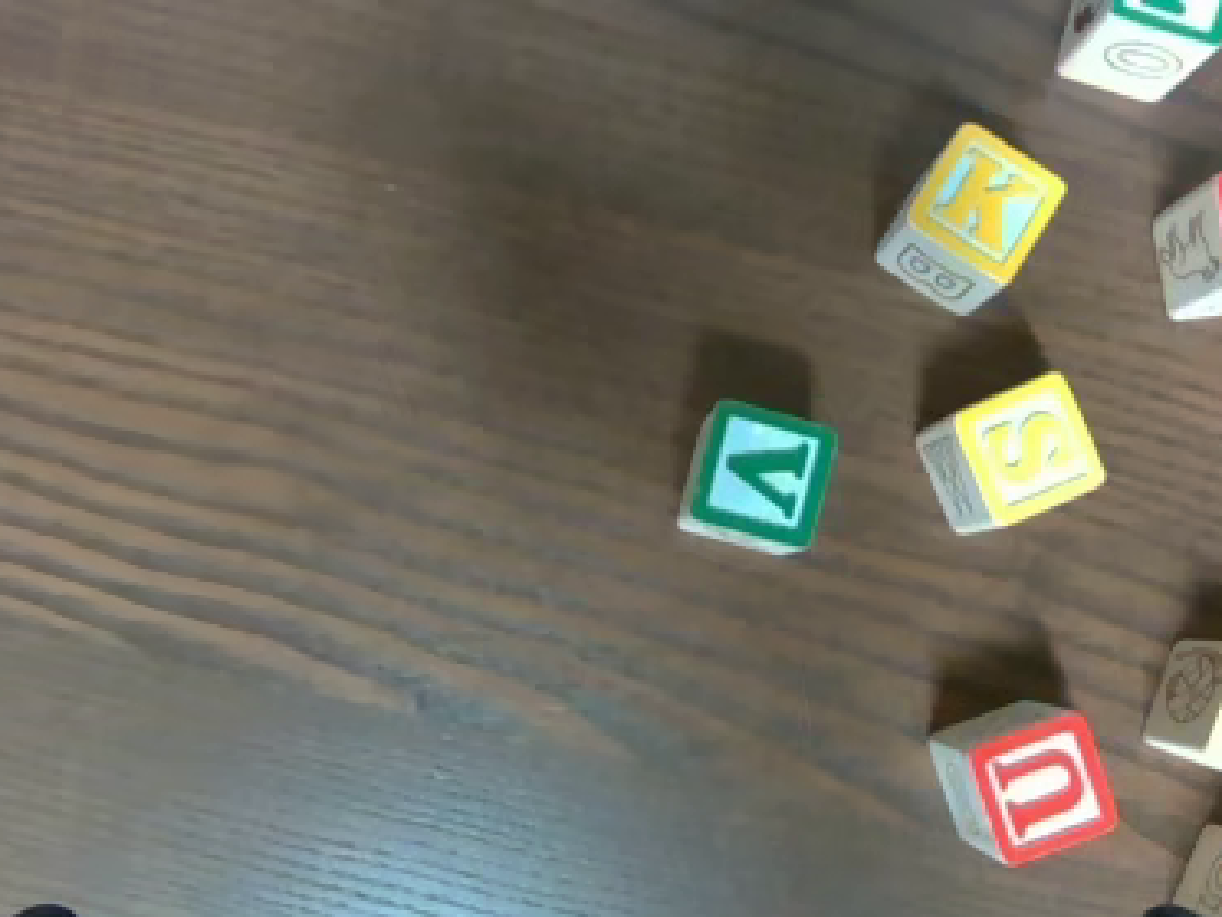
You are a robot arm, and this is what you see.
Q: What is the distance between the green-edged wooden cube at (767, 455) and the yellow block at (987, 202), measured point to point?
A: Roughly 83 millimeters
